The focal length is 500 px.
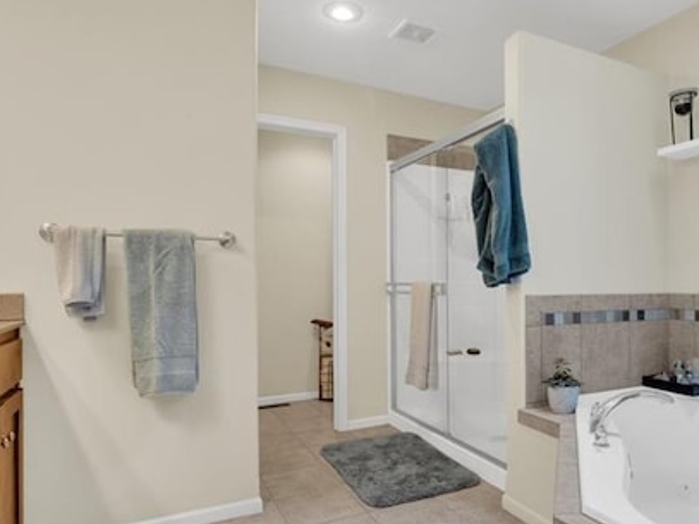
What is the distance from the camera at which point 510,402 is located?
7.11ft

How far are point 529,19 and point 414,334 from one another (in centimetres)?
197

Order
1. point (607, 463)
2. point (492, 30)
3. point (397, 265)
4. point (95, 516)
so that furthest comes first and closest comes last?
point (397, 265)
point (492, 30)
point (95, 516)
point (607, 463)

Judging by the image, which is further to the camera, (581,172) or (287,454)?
(287,454)

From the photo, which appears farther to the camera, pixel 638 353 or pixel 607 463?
pixel 638 353

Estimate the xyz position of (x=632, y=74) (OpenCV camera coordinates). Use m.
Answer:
(1.43, -0.94, 2.36)

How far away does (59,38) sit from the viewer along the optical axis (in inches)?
84.3

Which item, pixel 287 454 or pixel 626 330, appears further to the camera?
pixel 287 454

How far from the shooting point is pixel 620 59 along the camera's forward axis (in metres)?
2.77

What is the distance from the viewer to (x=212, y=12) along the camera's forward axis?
2322 mm

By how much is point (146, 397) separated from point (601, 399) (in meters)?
1.91

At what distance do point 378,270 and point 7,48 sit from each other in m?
2.24

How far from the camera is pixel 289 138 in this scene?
182 inches

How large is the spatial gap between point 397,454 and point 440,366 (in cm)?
60

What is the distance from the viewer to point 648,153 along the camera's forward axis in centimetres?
237

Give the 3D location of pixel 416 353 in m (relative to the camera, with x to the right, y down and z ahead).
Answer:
(0.45, 0.60, 3.23)

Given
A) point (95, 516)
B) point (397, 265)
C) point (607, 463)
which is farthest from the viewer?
point (397, 265)

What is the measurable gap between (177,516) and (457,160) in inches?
91.2

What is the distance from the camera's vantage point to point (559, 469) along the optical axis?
4.42 ft

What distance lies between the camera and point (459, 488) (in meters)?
2.39

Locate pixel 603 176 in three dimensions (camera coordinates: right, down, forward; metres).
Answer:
(1.23, -0.42, 2.27)

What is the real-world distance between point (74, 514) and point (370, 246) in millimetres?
2205

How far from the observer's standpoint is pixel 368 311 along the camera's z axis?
354cm
